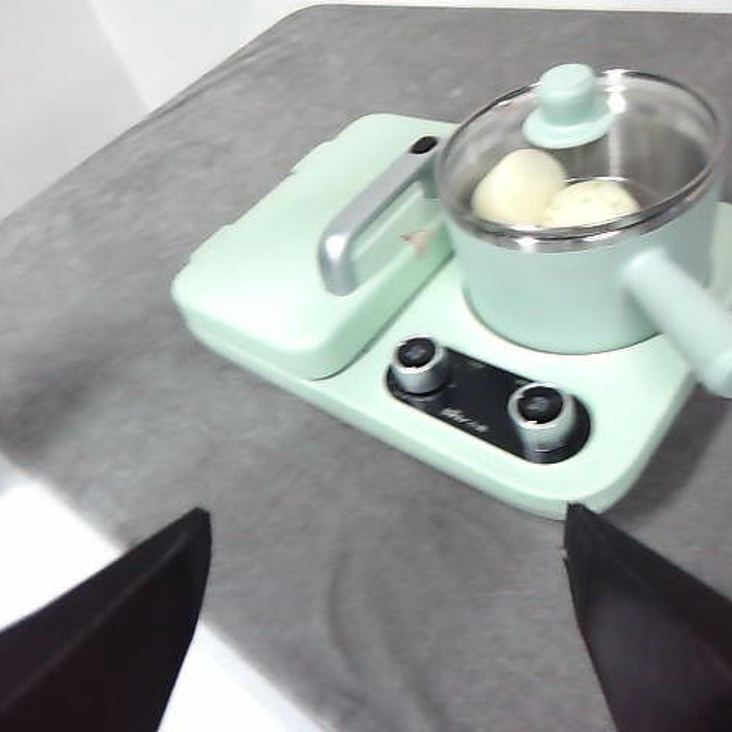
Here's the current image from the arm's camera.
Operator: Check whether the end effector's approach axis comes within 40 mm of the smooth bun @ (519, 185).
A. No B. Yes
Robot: A
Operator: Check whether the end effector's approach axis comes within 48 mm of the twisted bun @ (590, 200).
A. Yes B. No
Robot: B
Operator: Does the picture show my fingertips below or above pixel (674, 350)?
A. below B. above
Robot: A
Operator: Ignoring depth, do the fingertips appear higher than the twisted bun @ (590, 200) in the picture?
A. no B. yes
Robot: A
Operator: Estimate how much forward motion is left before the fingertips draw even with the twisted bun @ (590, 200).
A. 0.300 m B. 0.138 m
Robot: A
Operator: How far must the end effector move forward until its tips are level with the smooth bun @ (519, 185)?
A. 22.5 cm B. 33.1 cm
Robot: B
